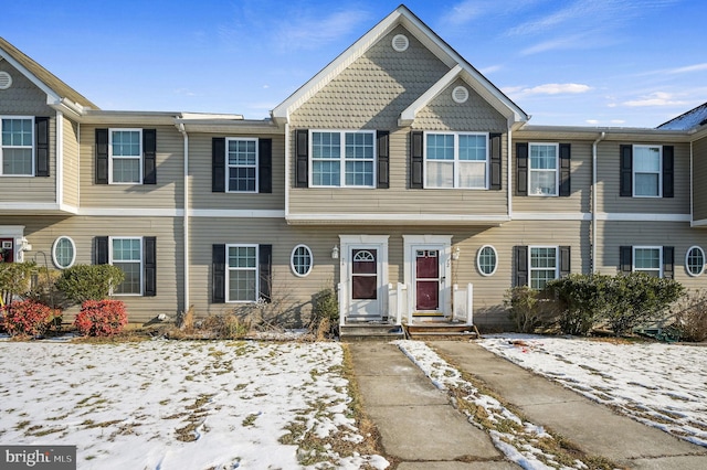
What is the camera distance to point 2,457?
4246mm

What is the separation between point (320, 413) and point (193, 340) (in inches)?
229

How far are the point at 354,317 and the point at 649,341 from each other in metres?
7.77

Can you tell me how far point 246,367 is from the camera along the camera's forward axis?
295 inches

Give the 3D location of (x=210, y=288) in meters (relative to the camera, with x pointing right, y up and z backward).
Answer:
(-4.00, -1.50, -11.24)

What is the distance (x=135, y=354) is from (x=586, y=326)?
36.7 ft

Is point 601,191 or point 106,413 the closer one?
point 106,413

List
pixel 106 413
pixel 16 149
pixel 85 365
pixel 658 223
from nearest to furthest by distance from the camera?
pixel 106 413, pixel 85 365, pixel 16 149, pixel 658 223

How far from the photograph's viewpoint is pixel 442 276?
11648 millimetres

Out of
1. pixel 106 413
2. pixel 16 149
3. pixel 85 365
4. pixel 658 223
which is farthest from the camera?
pixel 658 223

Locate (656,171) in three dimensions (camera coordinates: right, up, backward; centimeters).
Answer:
(915, 192, -1212)

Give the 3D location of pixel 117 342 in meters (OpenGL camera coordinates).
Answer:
(-5.67, -2.59, -9.66)

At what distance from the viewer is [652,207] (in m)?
12.1

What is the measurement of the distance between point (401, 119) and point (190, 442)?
8.71 metres

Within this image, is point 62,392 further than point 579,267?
No

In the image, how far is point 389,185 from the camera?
1082cm

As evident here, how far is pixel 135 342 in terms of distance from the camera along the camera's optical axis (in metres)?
9.66

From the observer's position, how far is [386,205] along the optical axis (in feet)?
35.3

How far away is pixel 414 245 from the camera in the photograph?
1160 centimetres

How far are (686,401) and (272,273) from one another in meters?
9.10

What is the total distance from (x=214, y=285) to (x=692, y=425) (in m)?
10.2

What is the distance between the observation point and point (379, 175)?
10805 millimetres

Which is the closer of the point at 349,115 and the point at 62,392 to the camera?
the point at 62,392
